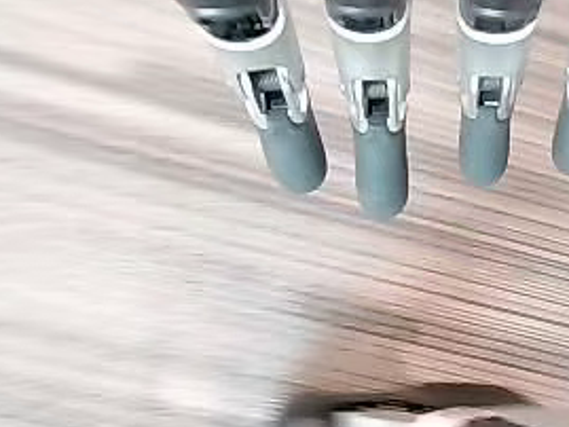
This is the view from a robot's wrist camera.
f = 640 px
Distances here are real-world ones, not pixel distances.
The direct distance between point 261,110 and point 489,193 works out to 14.6 inches.
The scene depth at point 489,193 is 18.8 inches.
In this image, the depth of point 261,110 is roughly 5.7 inches.
